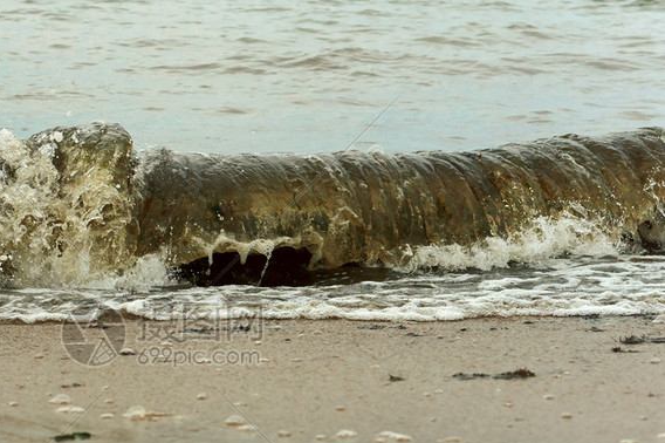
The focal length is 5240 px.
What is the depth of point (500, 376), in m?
7.08
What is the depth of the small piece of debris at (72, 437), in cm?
673.8
